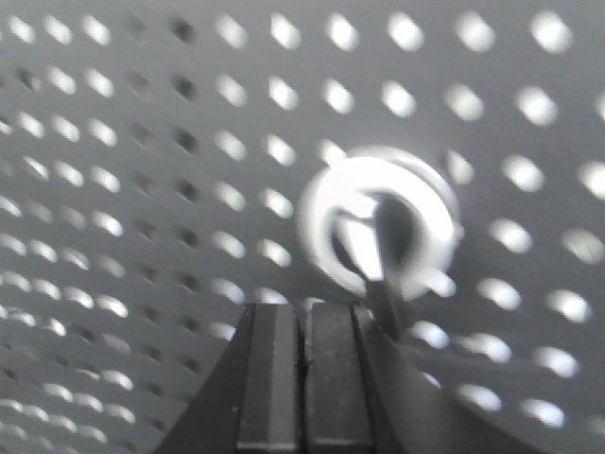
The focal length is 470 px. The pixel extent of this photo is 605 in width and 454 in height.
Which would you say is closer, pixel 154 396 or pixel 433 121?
pixel 433 121

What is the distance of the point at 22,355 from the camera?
208 mm

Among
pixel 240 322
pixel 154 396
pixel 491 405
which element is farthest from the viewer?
pixel 154 396

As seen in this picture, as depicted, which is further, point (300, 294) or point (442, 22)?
point (300, 294)

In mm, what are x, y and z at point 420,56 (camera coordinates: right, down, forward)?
(31, -40, 123)

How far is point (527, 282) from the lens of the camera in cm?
13.0

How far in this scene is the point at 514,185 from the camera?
0.408 ft

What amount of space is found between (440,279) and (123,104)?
0.386 ft

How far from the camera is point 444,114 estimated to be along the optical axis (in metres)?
0.127

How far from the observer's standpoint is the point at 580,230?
0.123 metres

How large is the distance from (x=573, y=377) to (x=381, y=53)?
0.105 m

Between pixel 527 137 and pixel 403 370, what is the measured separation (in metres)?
0.071

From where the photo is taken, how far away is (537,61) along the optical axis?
0.113 m

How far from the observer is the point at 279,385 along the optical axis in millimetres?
80

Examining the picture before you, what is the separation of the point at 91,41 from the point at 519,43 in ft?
0.417

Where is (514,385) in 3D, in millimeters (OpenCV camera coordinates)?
(63, 51, 139)

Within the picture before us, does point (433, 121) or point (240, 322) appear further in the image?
point (433, 121)

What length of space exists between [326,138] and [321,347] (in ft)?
0.230

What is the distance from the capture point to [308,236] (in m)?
0.142

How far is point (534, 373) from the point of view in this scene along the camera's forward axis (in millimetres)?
135

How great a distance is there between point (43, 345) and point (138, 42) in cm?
13.3

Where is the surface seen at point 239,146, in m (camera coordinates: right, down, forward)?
(-0.020, -0.021, 0.148)

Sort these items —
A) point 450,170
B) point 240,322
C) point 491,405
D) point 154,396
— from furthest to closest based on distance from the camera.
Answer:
point 154,396, point 491,405, point 450,170, point 240,322
